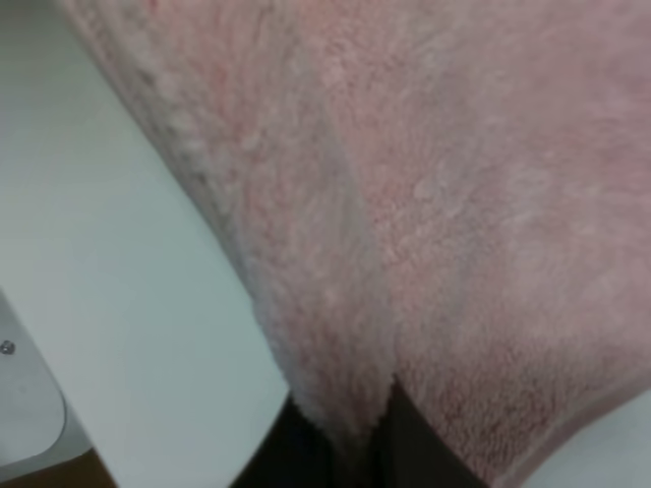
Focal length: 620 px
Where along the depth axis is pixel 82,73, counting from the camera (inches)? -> 6.8 in.
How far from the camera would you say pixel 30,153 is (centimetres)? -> 18.2 cm.
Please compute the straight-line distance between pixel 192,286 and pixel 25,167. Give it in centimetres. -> 5.9 cm.
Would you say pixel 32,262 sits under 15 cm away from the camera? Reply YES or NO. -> NO.
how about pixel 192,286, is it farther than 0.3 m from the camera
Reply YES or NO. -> NO.
